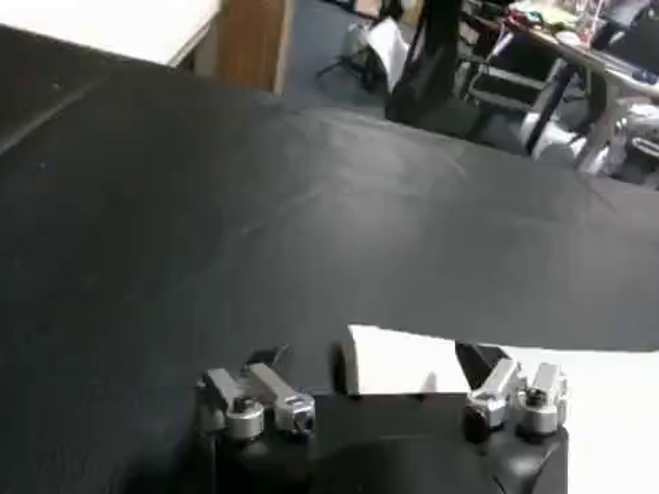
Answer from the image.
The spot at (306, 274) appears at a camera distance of 0.289 metres.
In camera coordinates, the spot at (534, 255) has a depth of 0.366 metres.
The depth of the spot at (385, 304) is 0.283 metres.
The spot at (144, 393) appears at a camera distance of 0.204 metres.
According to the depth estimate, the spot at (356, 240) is 0.328 metres from the camera.
